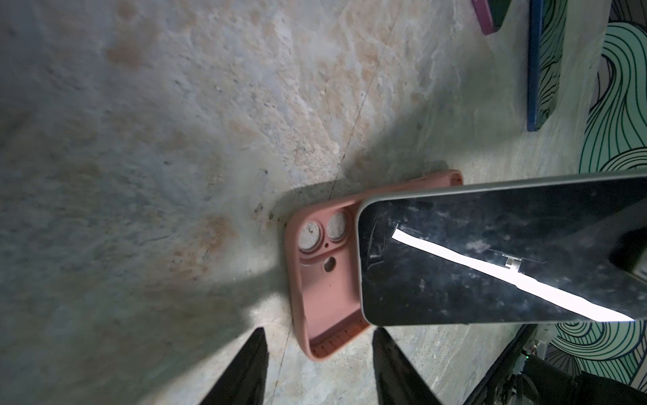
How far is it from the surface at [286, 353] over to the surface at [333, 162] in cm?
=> 9.4 cm or so.
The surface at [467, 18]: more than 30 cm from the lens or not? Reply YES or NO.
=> NO
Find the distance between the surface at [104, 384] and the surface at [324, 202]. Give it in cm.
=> ~10.1 cm
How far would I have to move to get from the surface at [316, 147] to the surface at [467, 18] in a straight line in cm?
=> It comes to 15.1 cm.
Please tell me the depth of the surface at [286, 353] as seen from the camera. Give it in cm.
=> I'd say 11.6 cm.
